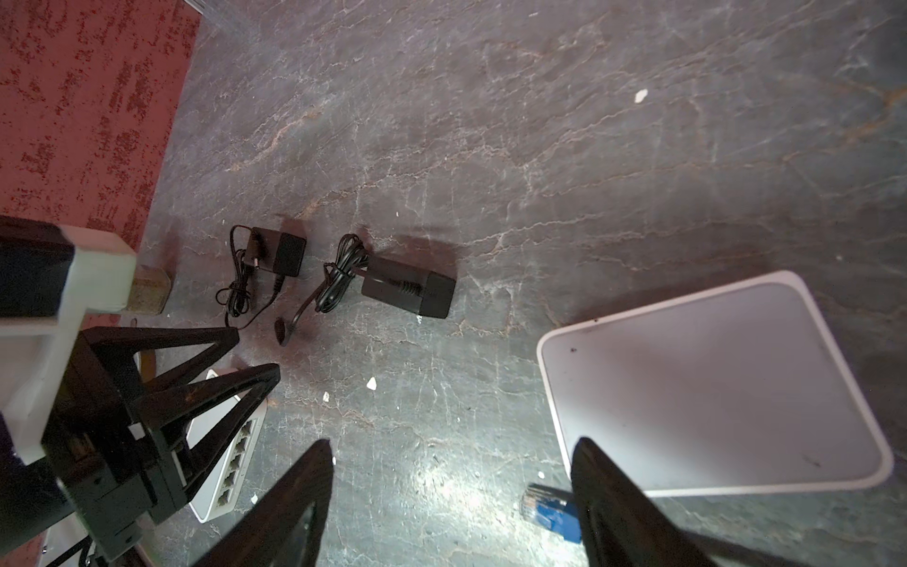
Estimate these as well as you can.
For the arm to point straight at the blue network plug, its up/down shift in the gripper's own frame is 81 mm down.
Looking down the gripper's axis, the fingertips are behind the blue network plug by 32 mm.
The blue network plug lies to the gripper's right.
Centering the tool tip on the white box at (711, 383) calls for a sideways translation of 105 mm right.
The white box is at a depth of 126 mm.
